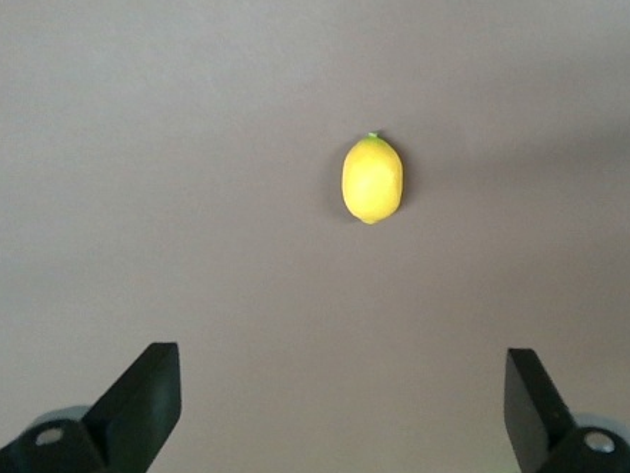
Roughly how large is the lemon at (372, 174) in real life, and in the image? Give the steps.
Actual size ≈ 9.1 cm
Edge pixels: (372, 133), (372, 223)
Size in the image = 223 − 133 = 90 px
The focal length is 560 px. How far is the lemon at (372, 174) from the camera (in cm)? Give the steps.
Distance = focal length × actual size ÷ size in the image = 560 × 9.1 ÷ 90 = 56.6 cm
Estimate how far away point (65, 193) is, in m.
0.608
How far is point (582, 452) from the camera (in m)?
0.102
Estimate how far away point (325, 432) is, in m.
0.662
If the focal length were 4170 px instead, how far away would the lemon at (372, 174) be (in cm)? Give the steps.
Distance = focal length × actual size ÷ size in the image = 4170 × 9.1 ÷ 90 = 421.6 cm
